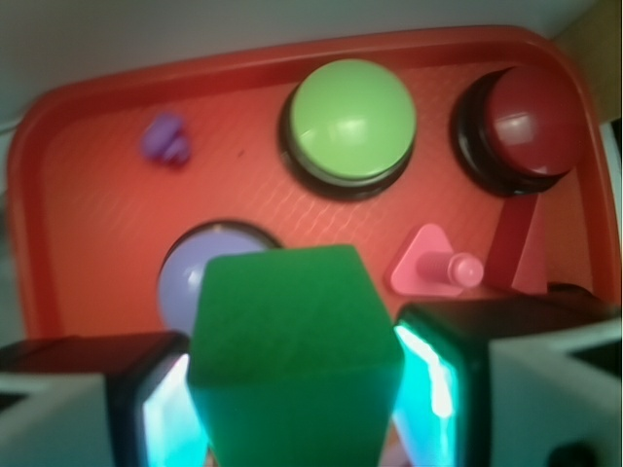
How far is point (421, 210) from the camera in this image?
0.215m

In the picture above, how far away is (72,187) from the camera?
21.4 centimetres

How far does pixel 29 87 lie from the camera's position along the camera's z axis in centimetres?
19.9

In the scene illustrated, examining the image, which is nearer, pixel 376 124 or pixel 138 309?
pixel 376 124

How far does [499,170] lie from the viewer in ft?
0.648

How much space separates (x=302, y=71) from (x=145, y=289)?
0.180m

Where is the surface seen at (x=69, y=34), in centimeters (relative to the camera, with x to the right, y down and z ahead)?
(-12.9, -11.6, 16.7)

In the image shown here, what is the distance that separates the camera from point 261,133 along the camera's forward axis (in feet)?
0.715

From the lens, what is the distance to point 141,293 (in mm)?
211

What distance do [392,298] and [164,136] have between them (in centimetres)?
17.8

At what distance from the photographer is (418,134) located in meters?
0.218

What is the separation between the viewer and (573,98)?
0.192 m

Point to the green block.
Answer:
(295, 354)

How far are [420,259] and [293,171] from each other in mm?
98

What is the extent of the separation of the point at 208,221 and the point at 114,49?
121 mm

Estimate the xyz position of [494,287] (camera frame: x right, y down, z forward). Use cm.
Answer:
(13.2, 3.3, 20.8)

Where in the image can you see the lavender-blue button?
(200, 276)
